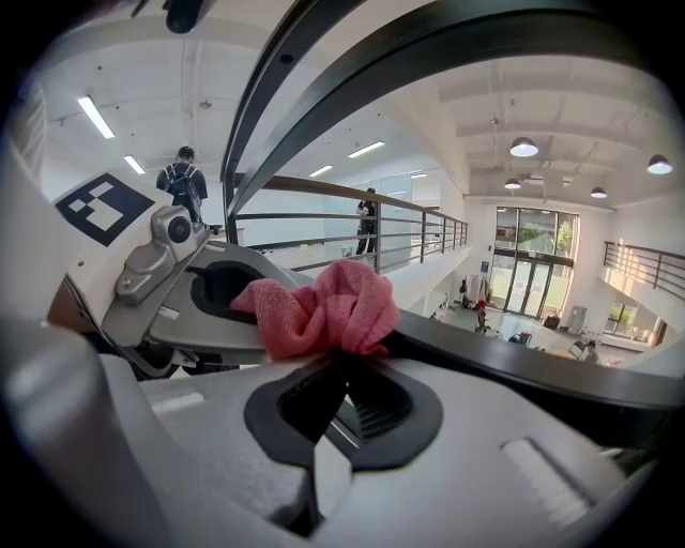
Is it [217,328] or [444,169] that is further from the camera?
[444,169]

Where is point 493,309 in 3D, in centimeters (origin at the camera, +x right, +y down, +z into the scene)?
(590.4, 156.9, 513.8)

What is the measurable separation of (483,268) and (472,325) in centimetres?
237.2

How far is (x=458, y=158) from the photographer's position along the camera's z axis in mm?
3393

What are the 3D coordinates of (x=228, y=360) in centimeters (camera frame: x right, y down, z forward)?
(-6.9, 5.1, 7.4)

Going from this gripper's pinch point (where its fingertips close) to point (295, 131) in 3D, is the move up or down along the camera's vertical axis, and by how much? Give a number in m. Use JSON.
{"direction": "up", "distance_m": 0.183}

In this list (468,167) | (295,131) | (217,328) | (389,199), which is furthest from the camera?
(468,167)

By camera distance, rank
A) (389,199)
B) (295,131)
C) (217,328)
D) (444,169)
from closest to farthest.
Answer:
(217,328), (295,131), (389,199), (444,169)

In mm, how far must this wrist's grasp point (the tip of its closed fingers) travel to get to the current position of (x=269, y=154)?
219

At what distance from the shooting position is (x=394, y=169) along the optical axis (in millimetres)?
4397

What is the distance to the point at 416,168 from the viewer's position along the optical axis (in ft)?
13.240

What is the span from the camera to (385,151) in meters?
3.783

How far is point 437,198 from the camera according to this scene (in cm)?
392.3

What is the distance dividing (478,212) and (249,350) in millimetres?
7410

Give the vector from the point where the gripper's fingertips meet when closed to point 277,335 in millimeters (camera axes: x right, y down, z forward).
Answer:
(-28, -21, -32)

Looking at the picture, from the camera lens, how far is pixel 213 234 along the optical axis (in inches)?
52.30

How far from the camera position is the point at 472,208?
510.2cm

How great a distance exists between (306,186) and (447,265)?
10.524 ft

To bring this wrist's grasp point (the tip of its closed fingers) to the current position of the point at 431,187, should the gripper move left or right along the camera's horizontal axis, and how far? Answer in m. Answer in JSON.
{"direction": "right", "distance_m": 2.363}

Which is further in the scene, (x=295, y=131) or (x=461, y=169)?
(x=461, y=169)

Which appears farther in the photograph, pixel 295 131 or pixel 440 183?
pixel 440 183

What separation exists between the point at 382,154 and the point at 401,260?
3721mm

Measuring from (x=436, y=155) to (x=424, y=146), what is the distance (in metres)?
0.474

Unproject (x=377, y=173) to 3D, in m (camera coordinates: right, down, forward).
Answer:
(0.977, -3.221, 4.853)

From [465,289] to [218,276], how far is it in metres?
7.446

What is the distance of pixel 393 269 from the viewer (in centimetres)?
193.6

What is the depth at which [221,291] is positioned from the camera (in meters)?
0.104
